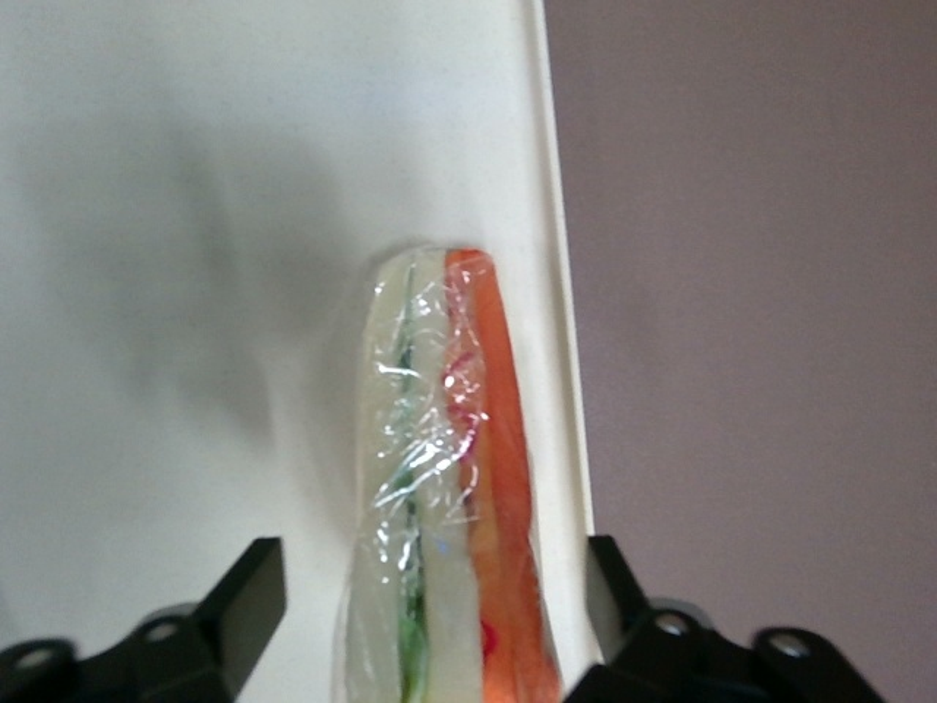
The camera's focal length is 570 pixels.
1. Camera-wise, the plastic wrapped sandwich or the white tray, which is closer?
The plastic wrapped sandwich.
